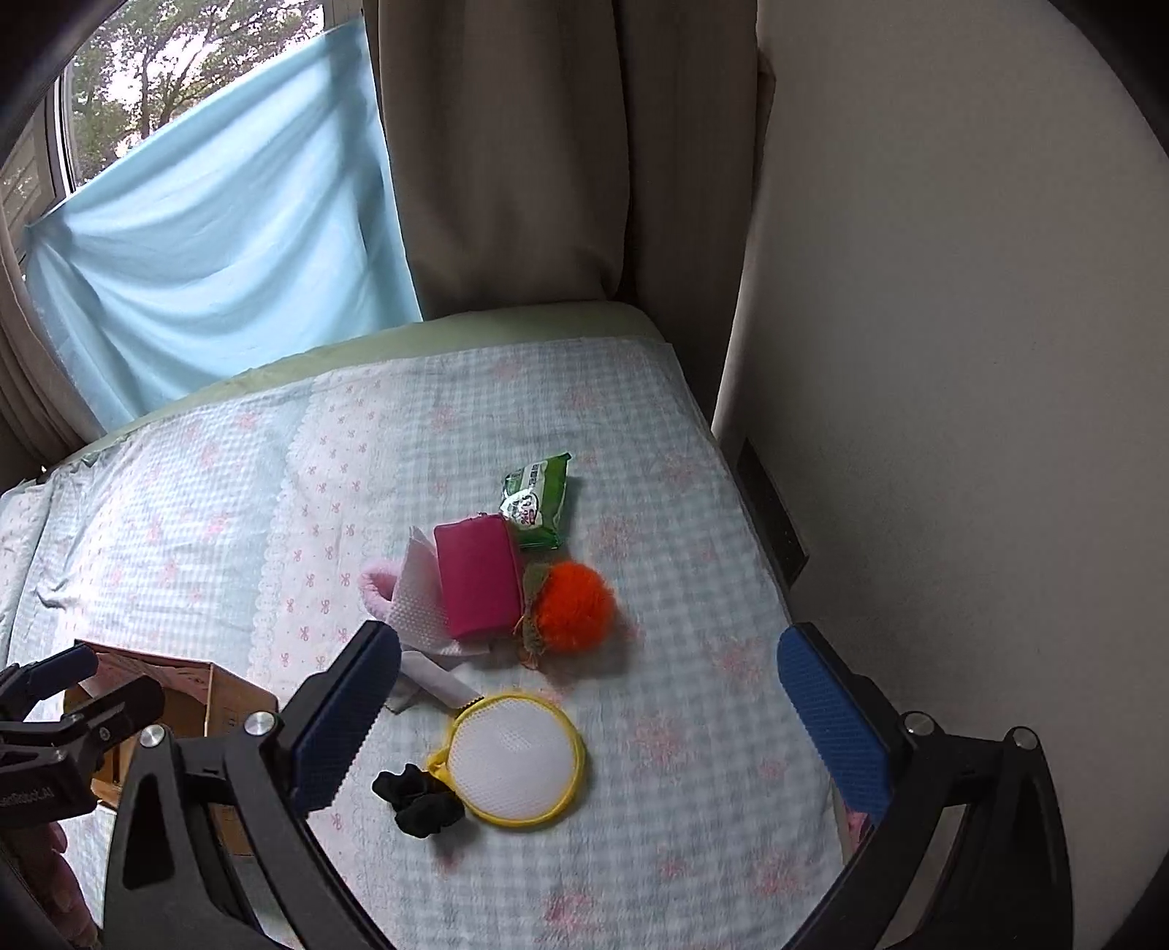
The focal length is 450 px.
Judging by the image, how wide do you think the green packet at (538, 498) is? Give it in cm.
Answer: Maybe 5.8 cm.
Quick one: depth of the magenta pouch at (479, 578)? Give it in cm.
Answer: Looks like 36.0 cm.
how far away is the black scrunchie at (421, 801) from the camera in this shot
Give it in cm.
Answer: Maybe 25.8 cm.
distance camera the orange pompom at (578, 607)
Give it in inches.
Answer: Around 13.1 in.
